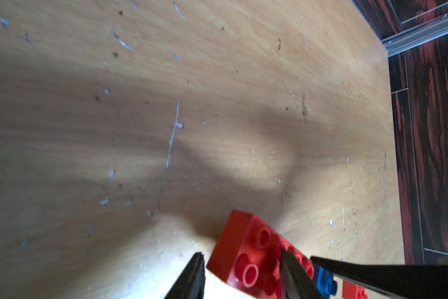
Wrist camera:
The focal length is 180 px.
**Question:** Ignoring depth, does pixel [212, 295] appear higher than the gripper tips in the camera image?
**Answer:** no

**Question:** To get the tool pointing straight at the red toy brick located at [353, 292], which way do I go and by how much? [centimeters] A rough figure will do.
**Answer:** right: 16 cm; down: 19 cm

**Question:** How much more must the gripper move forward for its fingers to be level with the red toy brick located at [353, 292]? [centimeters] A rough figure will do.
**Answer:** around 9 cm

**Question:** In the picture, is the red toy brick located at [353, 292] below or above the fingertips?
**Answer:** below

